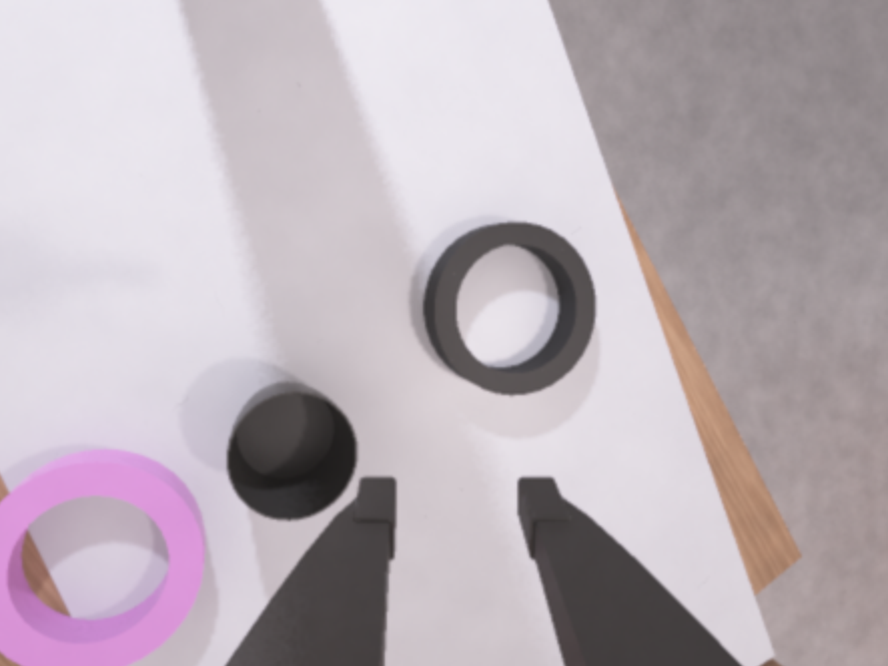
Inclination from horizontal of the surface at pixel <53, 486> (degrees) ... 0
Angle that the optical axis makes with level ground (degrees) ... 72
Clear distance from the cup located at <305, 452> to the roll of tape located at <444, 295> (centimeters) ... 6.8
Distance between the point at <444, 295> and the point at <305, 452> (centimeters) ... 11.9
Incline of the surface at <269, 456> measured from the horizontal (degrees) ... 0
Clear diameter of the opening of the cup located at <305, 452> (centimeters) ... 6.2
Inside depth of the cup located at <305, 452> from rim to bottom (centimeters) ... 5.0
